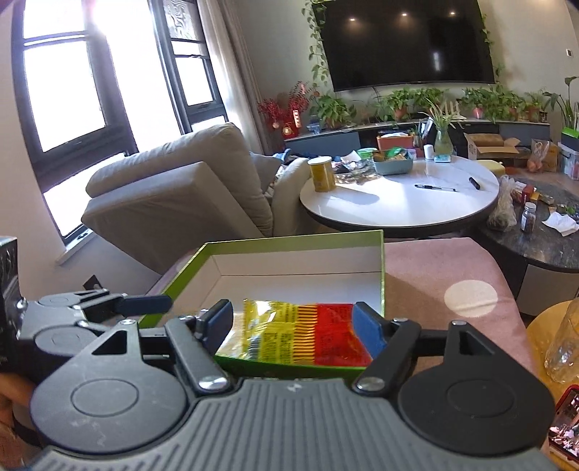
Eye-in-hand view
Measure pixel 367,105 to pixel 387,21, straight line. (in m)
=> About 0.853 m.
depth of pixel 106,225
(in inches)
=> The camera is 27.0 in from pixel 106,225.
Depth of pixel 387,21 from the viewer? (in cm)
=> Depth: 163.4 cm.
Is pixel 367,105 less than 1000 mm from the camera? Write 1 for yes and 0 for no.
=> 0
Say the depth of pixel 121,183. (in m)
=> It's 0.640 m away.
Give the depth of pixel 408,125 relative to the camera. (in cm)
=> Roughly 195.7 cm from the viewpoint.
